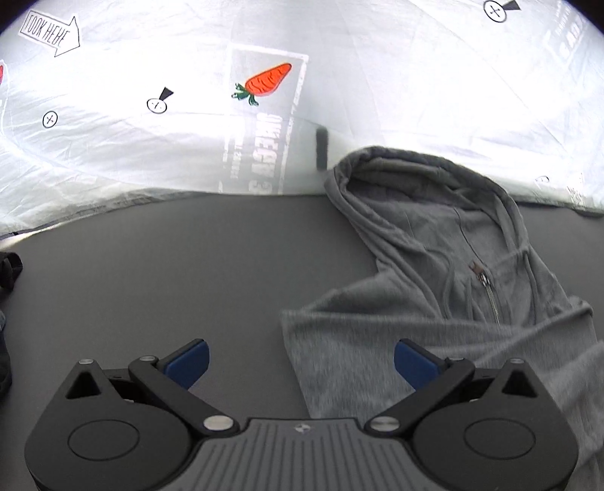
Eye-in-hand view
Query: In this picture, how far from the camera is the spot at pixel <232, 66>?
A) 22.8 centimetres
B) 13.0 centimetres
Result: A
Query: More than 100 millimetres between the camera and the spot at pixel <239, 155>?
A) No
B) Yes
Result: B
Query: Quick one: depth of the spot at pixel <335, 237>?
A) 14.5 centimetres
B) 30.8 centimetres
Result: B
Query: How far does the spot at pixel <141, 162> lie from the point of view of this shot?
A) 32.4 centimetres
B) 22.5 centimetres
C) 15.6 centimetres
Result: A
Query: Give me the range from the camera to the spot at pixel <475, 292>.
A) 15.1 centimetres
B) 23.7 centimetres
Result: B
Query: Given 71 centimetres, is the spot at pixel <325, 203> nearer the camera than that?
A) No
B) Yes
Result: B
